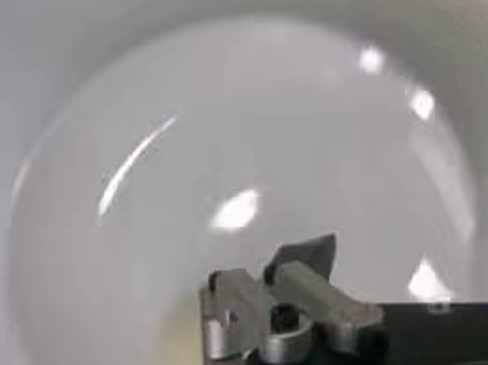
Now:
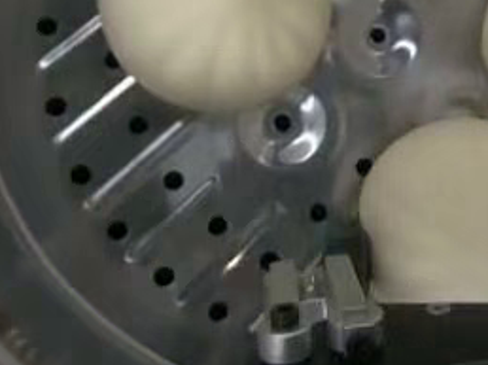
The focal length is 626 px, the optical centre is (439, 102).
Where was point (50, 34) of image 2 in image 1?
out of view
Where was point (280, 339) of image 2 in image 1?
on the gripper
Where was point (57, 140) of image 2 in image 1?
out of view
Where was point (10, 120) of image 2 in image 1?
out of view
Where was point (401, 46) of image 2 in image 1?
out of view
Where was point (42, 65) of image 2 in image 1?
out of view
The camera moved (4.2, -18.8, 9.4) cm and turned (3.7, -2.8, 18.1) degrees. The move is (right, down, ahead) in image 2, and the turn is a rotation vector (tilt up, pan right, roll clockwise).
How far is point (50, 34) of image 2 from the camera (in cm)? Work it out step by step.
Match in image 1: out of view, so can't triangulate
Depth ≈ 21.5 cm
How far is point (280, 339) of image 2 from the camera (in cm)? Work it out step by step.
Match in image 1: it moves with the camera, so can't triangulate
Depth ≈ 14.2 cm
